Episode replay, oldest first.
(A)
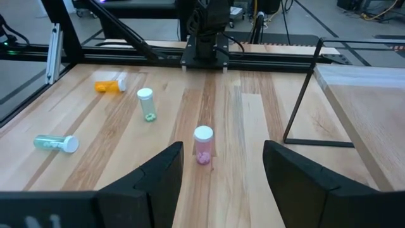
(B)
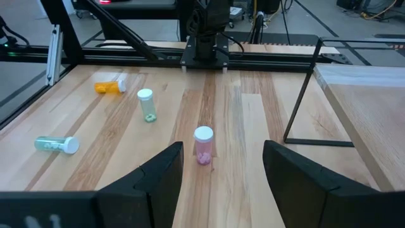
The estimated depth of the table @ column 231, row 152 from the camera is 33.9 centimetres.
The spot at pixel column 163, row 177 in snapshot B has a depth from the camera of 7.1 centimetres.
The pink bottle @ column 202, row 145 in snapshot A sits 28.9 centimetres from the camera.
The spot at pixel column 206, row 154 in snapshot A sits 30.8 centimetres from the camera.
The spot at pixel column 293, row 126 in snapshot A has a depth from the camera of 38.7 centimetres.
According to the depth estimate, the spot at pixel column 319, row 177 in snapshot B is 6.5 centimetres from the camera.
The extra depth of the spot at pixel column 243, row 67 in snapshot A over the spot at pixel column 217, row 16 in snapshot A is 9.3 centimetres.
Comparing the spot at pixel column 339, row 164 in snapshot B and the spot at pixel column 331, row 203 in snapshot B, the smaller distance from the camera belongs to the spot at pixel column 331, row 203 in snapshot B.
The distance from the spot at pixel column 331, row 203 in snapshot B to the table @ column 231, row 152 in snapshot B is 28.6 centimetres.
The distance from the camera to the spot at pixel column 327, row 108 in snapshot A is 42.8 centimetres.
